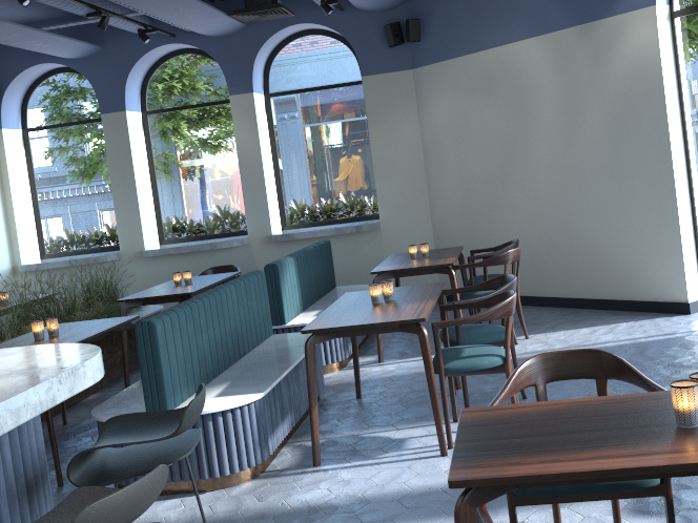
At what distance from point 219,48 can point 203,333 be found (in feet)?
20.0

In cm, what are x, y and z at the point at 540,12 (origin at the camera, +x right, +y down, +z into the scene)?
(185, -241, 885)

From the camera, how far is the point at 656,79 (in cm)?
792

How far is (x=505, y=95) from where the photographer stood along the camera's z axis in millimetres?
9411

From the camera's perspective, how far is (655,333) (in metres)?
7.46

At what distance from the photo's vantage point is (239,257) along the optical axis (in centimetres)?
1113

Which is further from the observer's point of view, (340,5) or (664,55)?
(340,5)

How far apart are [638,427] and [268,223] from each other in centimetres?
862

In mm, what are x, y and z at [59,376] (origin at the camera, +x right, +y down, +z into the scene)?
(-837, 331, 2737)

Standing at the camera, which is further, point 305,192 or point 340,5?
point 305,192

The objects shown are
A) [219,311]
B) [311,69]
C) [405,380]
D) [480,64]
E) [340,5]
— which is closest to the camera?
[219,311]

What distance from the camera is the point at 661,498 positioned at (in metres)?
4.08

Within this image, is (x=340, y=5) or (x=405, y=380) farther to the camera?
(x=340, y=5)

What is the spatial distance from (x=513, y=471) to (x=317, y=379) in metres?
4.18

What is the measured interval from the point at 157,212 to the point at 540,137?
5.08 metres

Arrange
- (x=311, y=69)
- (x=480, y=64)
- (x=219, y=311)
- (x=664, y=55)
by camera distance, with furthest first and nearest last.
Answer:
1. (x=311, y=69)
2. (x=480, y=64)
3. (x=664, y=55)
4. (x=219, y=311)

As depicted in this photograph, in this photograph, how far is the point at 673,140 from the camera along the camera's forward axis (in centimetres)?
794

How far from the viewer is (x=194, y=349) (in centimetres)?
541

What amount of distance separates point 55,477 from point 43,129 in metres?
7.18

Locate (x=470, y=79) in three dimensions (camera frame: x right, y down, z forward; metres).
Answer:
(1.29, -1.94, 9.79)

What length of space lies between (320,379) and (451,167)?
14.2 ft

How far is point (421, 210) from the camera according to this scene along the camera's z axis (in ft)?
35.1

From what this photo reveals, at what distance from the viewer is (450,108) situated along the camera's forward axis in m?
10.1
